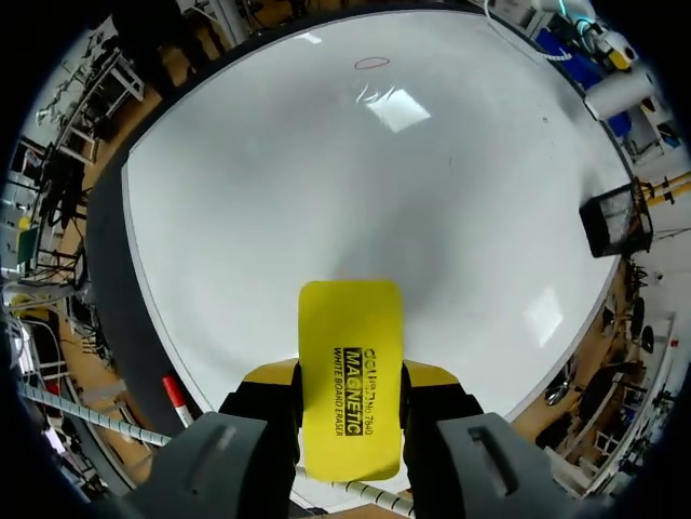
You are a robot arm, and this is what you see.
What's the depth to the surface at <433, 172>?
(A) 365 mm (B) 747 mm (C) 178 mm
(C) 178 mm

Depth check: which is nearer the camera, the eraser seen at <351, 325> or the surface at <335, 121>?
(A) the eraser seen at <351, 325> (B) the surface at <335, 121>
(A) the eraser seen at <351, 325>

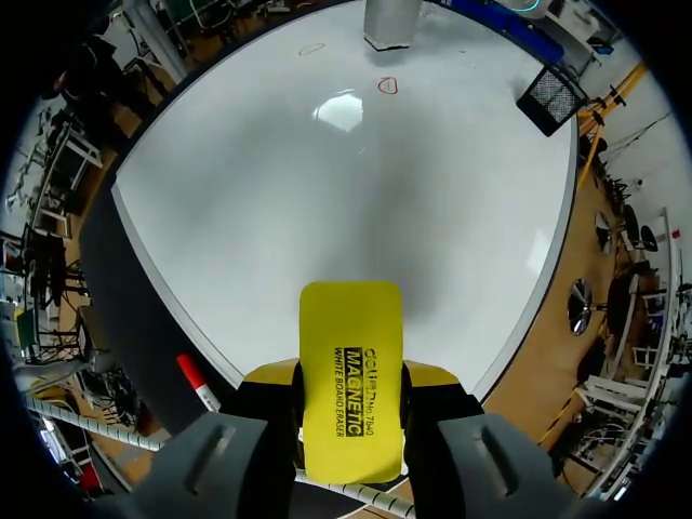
What's the depth to the yellow eraser seen at <349, 335>?
(A) 51 mm (B) 97 mm
(B) 97 mm

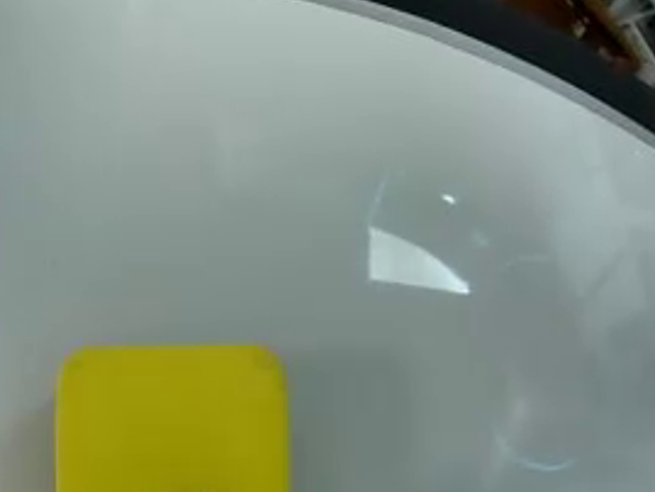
What's the depth to the surface at <103, 140>?
(A) 150 mm (B) 321 mm (C) 1482 mm (D) 690 mm
(A) 150 mm

